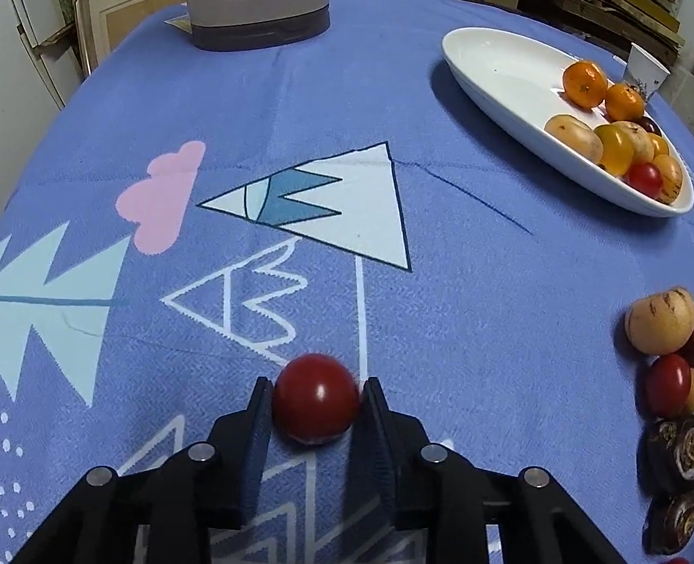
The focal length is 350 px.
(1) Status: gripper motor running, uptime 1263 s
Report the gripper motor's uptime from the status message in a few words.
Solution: 1263 s
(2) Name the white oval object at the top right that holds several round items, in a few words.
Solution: A plate or shallow bowl
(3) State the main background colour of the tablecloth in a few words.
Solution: Blue
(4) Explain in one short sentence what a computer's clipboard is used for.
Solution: It temporarily holds copied or cut data so it can be pasted elsewhere.
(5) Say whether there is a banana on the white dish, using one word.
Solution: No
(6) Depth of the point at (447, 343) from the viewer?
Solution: 14.2 cm
